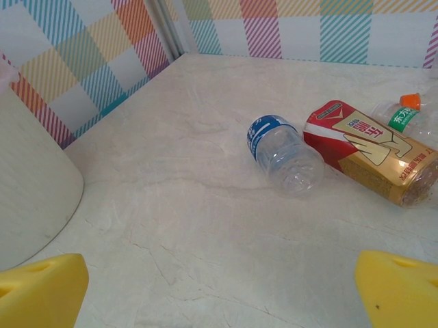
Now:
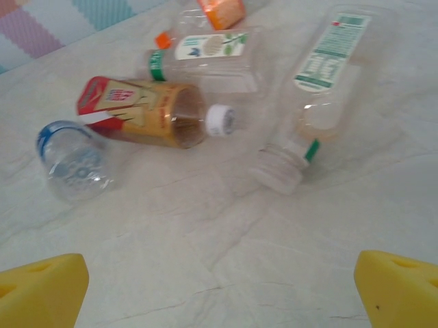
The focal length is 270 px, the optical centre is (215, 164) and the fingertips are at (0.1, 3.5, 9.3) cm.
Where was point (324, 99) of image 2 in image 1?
out of view
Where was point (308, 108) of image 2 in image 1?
out of view
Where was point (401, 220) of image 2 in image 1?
out of view
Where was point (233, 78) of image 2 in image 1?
out of view
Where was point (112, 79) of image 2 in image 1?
[359, 111]
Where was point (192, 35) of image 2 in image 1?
out of view
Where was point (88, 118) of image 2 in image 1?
[317, 129]
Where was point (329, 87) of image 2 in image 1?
out of view
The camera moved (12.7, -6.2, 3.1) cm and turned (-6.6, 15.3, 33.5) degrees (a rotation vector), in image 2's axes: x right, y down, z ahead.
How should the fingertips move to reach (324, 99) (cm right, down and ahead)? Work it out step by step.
In image 1: out of view, so can't triangulate
Depth by eye ≈ 20.1 cm
Right of the camera = (x − centre x) × depth ÷ focal length = (324 − 215) × 20.1 ÷ 270 = 8.1 cm
Down from the camera = (y − centre y) × depth ÷ focal length = (99 − 164) × 20.1 ÷ 270 = -4.8 cm
Offset = (right, down, depth) − fingertips = (8.1, -4.8, 20.1) − (0.1, 3.5, 9.3) = (8.0, -8.3, 10.8) cm
If I closed now, would that point be between the fingertips? no
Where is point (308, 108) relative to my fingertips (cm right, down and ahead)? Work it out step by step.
In image 1: out of view, so can't triangulate
Depth by eye ≈ 20.8 cm
Right of the camera = (x − centre x) × depth ÷ focal length = (308 − 215) × 20.8 ÷ 270 = 7.2 cm
Down from the camera = (y − centre y) × depth ÷ focal length = (108 − 164) × 20.8 ÷ 270 = -4.3 cm
Offset = (right, down, depth) − fingertips = (7.2, -4.3, 20.8) − (0.1, 3.5, 9.3) = (7.1, -7.8, 11.5) cm
If I closed now, would that point be between the fingertips? no
